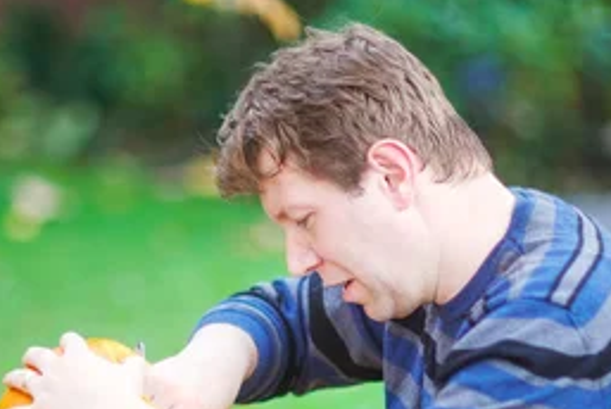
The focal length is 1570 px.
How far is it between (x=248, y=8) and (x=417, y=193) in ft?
8.36

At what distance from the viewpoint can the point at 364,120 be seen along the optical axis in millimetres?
2168

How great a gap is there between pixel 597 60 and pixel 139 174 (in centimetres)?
336

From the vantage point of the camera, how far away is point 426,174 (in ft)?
7.26

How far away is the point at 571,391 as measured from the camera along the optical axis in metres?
2.04

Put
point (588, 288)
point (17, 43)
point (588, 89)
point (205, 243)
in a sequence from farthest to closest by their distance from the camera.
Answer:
point (17, 43)
point (588, 89)
point (205, 243)
point (588, 288)

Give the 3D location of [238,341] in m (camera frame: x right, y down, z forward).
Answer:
(-0.11, 0.23, 2.58)

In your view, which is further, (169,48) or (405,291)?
(169,48)

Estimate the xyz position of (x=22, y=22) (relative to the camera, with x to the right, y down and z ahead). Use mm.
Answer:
(-2365, -1524, 13112)

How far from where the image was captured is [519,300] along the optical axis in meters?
2.09

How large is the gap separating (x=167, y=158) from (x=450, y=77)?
274 cm

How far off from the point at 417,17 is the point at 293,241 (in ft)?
24.3

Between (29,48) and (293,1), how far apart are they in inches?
102

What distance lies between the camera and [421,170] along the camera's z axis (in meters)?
2.20

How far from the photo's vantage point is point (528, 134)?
10.4 m

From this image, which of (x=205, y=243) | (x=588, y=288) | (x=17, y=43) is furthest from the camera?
(x=17, y=43)

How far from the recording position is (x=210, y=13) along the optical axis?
40.1ft

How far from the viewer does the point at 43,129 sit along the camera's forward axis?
12281mm

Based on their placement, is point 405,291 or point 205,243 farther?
point 205,243

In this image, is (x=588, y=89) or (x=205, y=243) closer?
(x=205, y=243)

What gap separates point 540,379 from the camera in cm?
203

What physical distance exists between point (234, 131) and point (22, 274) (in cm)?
610

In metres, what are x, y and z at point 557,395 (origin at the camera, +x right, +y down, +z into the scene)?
(0.32, 0.25, 2.03)
